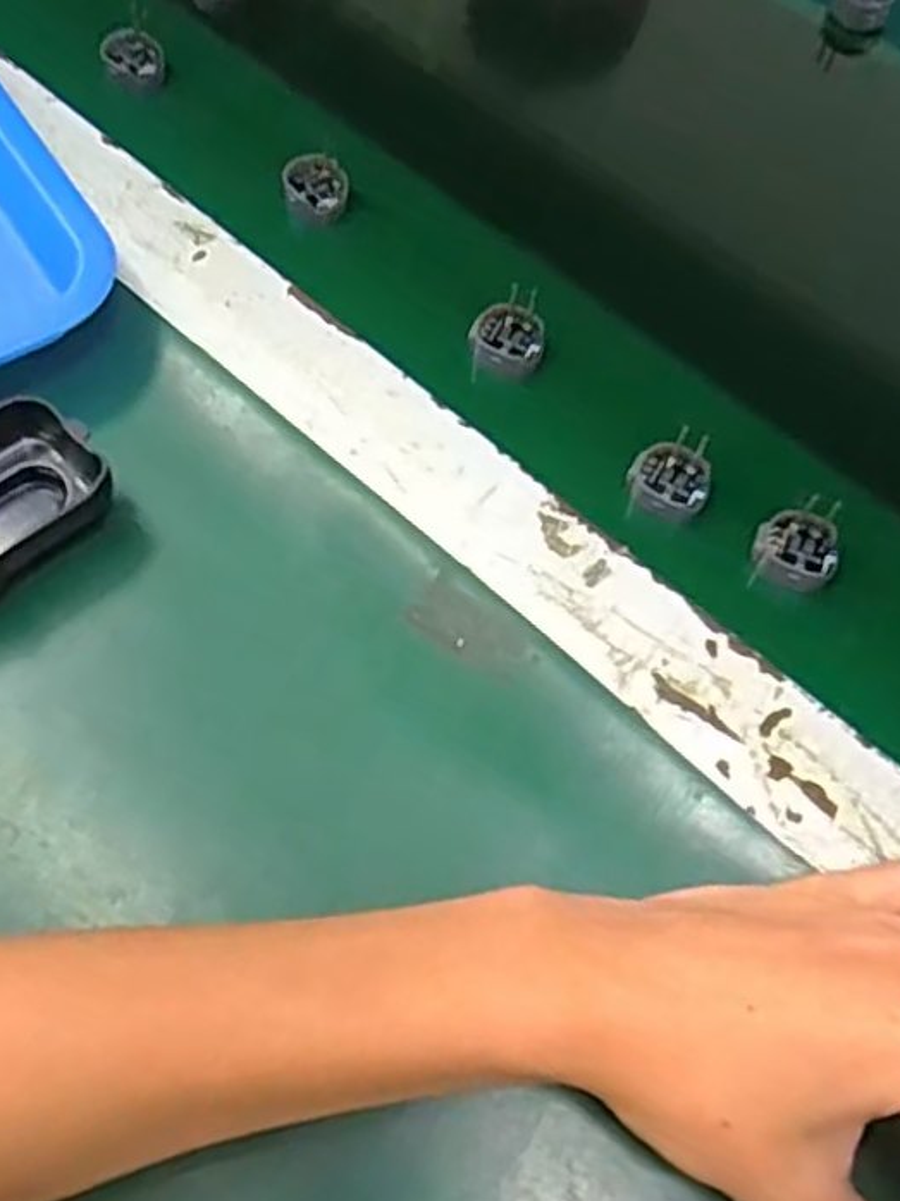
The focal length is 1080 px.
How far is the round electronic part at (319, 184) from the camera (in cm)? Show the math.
Opposite edges: (315, 152), (315, 224)
Real span ≈ 3.1 cm
Span in the image = 224 − 152 = 72 px
Depth = focal length × real span ÷ span in the image = 1080 × 3.1 ÷ 72 = 46.5 cm
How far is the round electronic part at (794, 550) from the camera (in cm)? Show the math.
Opposite edges: (750, 550), (839, 550)
Real span ≈ 3.2 cm
Span in the image = 839 − 750 = 89 px
Depth = focal length × real span ÷ span in the image = 1080 × 3.2 ÷ 89 = 38.8 cm
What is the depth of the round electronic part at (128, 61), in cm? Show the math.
Opposite edges: (99, 57), (165, 57)
Real span ≈ 3.1 cm
Span in the image = 165 − 99 = 66 px
Depth = focal length × real span ÷ span in the image = 1080 × 3.1 ÷ 66 = 50.7 cm
